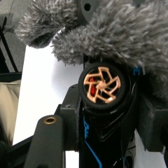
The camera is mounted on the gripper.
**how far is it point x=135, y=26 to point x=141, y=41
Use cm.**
0.7

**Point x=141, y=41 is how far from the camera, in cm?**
7.4

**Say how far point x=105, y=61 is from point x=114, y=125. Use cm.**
3.2

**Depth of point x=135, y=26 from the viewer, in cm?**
7.2

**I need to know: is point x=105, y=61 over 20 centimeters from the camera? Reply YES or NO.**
NO

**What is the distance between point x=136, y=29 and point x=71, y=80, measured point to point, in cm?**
13.7

